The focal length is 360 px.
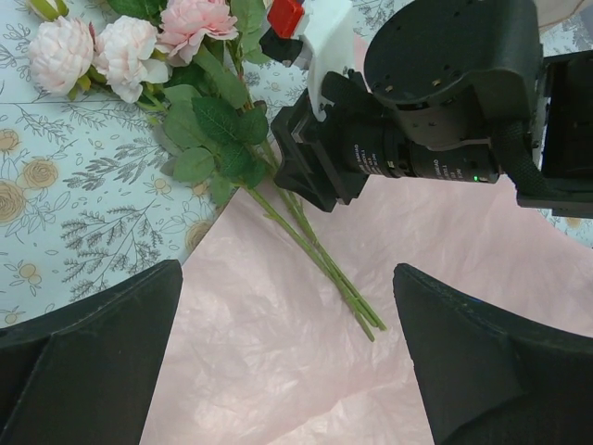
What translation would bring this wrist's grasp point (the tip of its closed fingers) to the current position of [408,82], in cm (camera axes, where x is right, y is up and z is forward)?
(5.5, 8.3, 1.4)

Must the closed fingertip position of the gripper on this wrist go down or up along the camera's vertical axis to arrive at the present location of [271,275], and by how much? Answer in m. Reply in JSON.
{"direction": "down", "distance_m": 0.035}

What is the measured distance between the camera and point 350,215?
0.427 meters

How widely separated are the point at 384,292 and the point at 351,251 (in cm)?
6.5

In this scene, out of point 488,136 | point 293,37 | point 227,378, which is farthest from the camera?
point 227,378

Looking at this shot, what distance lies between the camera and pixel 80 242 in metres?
0.334

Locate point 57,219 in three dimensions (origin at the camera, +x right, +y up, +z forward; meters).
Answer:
(-0.212, 0.006, 0.330)

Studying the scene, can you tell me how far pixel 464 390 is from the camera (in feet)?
0.295

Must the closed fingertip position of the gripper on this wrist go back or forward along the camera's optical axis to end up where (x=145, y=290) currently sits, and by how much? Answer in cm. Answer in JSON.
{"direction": "back", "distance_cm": 3.5}

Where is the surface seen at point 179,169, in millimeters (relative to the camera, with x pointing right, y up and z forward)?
(-105, 54, 346)

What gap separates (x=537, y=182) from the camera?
185mm

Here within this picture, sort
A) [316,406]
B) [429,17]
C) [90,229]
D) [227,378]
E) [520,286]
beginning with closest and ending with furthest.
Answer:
[429,17], [90,229], [227,378], [316,406], [520,286]

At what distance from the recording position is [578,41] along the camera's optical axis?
0.597 m

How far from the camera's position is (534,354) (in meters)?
0.065

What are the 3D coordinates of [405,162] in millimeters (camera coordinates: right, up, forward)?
(78, 42, 243)

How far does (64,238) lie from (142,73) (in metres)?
0.165

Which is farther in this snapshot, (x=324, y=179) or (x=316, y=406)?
(x=316, y=406)

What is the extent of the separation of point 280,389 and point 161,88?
1.068 feet

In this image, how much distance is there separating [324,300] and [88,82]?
316 mm

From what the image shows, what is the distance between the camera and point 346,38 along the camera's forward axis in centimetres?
23.4

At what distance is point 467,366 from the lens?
89 millimetres

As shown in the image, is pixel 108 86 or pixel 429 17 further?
pixel 108 86

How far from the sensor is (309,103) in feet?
0.832

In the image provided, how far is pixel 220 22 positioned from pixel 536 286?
53.5 cm

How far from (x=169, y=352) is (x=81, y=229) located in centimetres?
14.2

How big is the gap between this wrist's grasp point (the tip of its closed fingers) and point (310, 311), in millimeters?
263

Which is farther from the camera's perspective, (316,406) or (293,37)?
(316,406)
